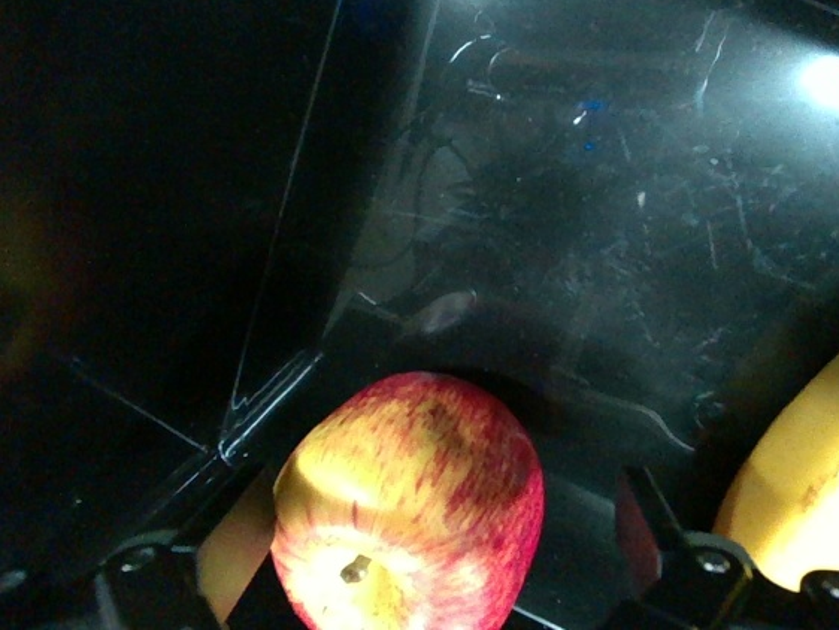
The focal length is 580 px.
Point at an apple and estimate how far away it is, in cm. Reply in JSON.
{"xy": [409, 496], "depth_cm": 13.5}
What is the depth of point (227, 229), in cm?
16.2
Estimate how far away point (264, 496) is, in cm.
14.3
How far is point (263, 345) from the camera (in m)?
0.204
